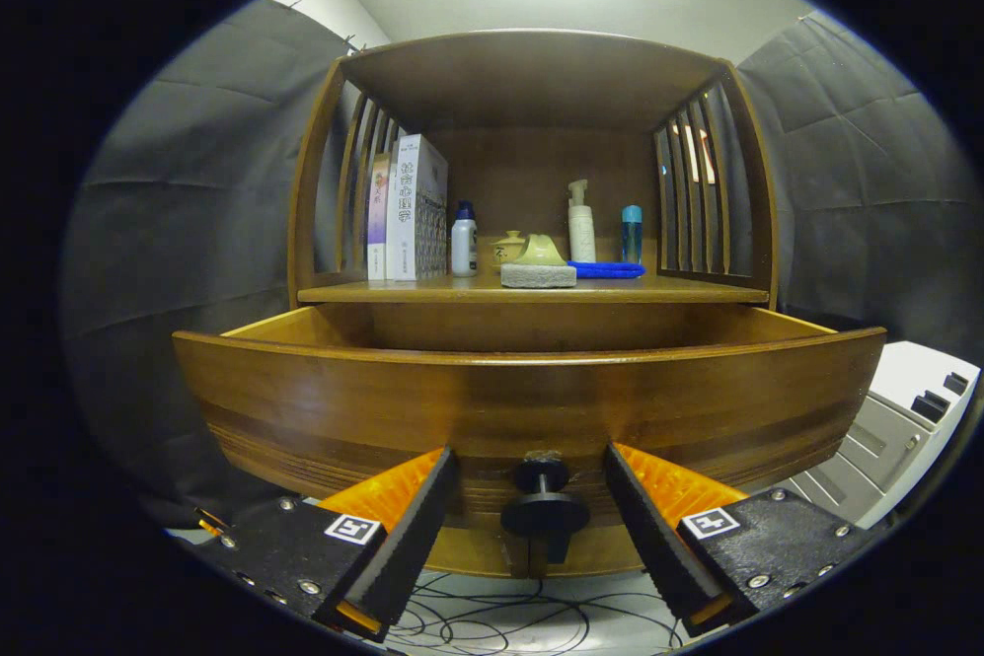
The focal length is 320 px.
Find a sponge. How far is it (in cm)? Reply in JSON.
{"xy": [518, 274], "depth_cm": 29.8}
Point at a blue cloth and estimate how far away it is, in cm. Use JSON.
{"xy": [588, 269], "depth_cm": 46.3}
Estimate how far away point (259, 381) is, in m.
0.142
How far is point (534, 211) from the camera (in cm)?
61.6
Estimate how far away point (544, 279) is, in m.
0.296
